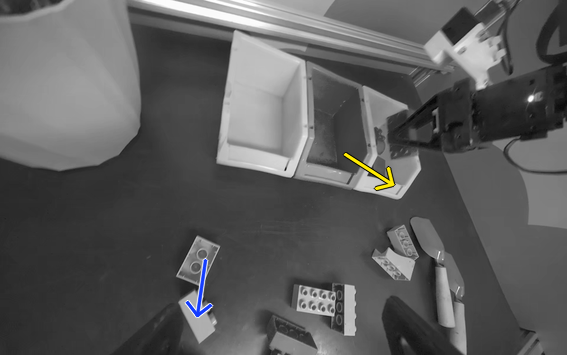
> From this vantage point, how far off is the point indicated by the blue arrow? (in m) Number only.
0.22
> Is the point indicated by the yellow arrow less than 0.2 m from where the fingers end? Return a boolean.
False
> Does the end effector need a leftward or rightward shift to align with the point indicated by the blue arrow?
left
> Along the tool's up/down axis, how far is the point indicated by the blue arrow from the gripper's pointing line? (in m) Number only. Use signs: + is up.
-0.12
